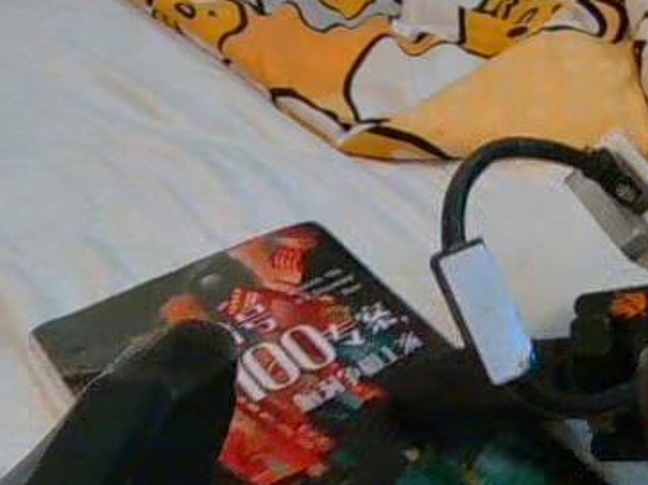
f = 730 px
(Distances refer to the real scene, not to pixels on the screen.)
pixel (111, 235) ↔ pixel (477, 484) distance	9 inches
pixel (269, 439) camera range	11 inches
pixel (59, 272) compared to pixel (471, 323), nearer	pixel (471, 323)
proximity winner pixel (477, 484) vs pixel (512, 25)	pixel (477, 484)
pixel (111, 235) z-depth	15 inches
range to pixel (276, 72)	21 inches
